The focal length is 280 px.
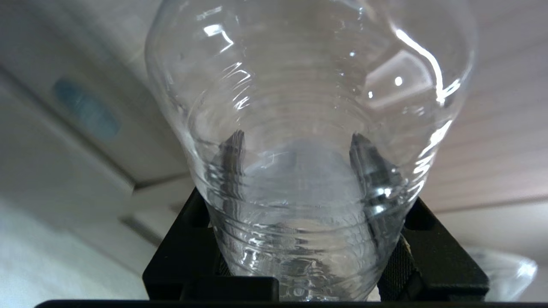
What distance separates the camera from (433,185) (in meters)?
0.89

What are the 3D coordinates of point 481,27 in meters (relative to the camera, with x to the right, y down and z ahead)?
(0.419, -0.264, 0.557)

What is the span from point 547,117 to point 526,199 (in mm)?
309

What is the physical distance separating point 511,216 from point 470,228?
0.428 ft

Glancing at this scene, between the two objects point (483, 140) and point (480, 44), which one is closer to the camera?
point (480, 44)

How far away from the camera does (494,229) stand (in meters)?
0.95

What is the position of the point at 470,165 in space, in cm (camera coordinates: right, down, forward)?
(57.3, 2.4, 80.3)

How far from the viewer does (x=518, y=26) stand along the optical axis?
0.54 meters

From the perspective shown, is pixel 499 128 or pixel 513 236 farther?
pixel 513 236

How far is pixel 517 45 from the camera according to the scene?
564 millimetres

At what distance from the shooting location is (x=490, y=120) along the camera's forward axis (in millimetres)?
692

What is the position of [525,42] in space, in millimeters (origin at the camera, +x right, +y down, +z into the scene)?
(508, -233, 557)

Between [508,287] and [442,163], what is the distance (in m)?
0.47

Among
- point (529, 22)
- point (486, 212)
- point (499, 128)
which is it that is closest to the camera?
point (529, 22)

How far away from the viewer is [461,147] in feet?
2.52

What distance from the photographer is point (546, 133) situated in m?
0.68

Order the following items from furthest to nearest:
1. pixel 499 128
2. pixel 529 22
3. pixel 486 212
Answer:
pixel 486 212 > pixel 499 128 > pixel 529 22

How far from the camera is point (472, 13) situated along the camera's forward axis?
1.782ft

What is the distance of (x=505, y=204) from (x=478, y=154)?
23.9 cm

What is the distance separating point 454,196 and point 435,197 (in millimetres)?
54

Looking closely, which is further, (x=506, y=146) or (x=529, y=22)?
(x=506, y=146)

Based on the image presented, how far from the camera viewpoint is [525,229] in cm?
91.0

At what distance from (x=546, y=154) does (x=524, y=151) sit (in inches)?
1.94
